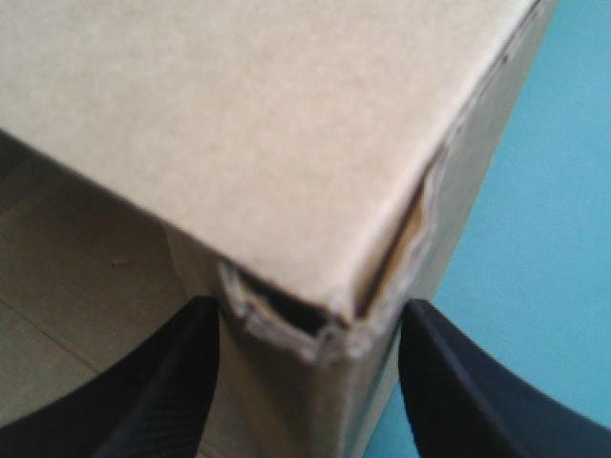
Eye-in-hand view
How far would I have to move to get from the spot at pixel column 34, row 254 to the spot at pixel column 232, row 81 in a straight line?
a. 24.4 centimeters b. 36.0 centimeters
a
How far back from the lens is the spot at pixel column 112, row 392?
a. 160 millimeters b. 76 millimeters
b
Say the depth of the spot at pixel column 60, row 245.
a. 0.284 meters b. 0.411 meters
a
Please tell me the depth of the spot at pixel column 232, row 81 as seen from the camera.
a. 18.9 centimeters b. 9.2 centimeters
b
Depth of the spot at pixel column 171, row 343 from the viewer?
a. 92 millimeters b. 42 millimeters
a
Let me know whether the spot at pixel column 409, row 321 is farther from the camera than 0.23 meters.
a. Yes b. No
b
